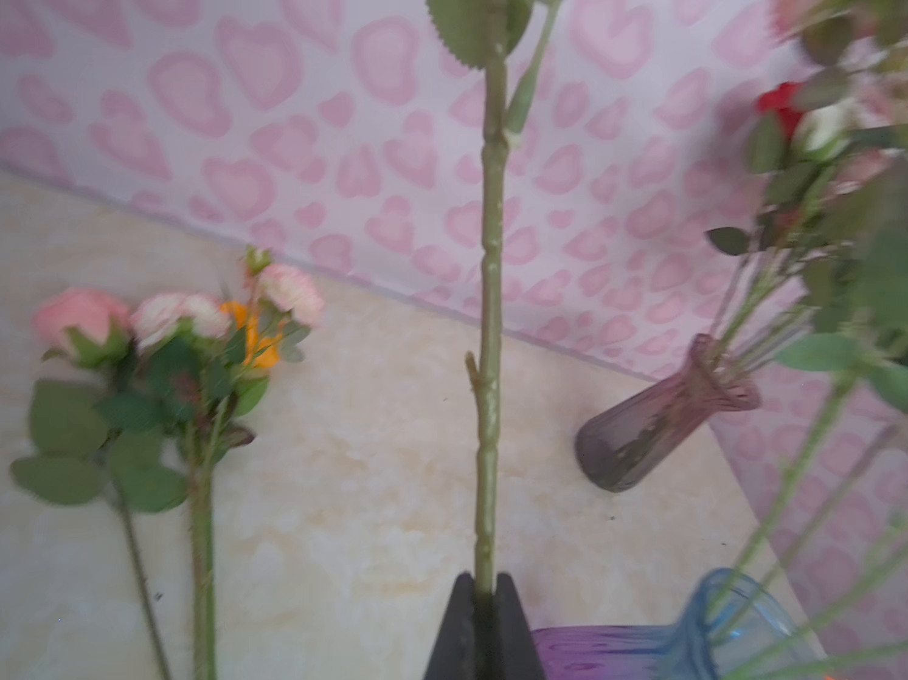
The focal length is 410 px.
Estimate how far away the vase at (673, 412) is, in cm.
51.9
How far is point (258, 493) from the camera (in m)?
0.35
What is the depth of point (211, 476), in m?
0.34
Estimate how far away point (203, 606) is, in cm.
28.4
